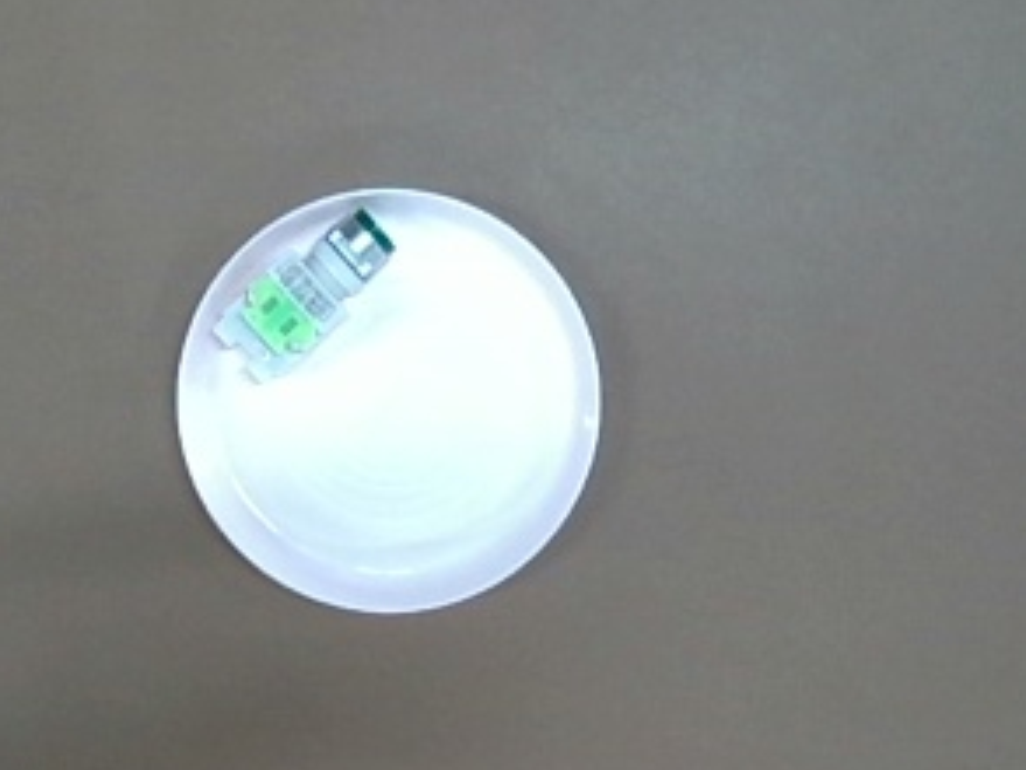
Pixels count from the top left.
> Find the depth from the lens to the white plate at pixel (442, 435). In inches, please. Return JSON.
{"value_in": 23.9}
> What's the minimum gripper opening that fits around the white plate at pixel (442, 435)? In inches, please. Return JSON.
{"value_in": 7.2}
